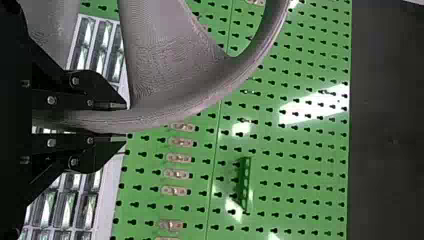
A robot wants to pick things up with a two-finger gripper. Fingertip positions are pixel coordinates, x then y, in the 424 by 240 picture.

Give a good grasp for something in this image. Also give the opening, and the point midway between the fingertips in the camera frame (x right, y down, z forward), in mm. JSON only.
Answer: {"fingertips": [[236, 189], [258, 172]], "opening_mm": 86, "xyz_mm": [107, 182, 669]}

